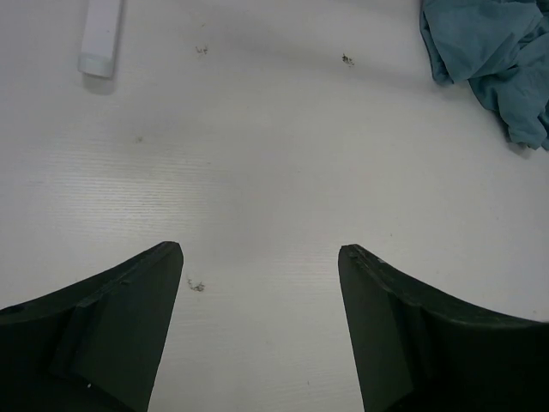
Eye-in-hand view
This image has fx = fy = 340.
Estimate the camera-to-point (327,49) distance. 447 mm.
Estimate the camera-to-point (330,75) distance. 438 mm.
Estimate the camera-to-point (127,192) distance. 327 mm.
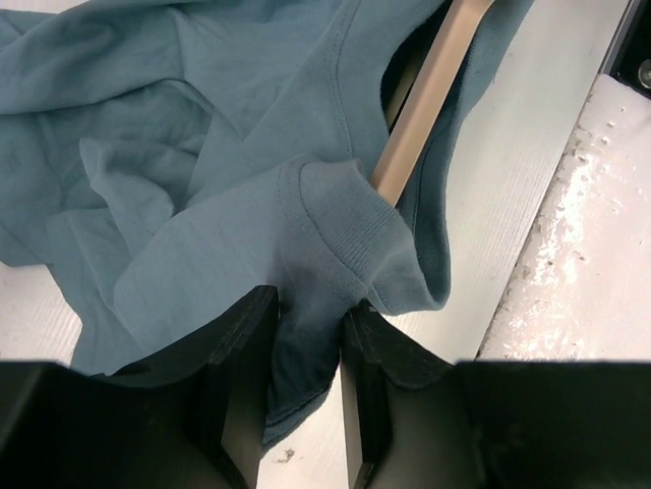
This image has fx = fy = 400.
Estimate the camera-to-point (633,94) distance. 406 mm.
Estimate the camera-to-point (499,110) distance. 388 mm.
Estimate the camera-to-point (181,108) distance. 330 mm.
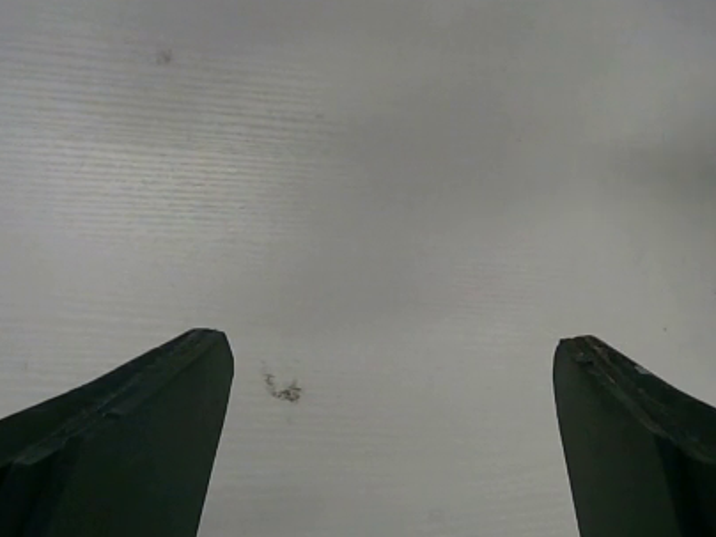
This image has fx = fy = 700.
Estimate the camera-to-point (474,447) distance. 325 mm.
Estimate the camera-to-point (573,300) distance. 344 mm.
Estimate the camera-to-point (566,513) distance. 329 mm.
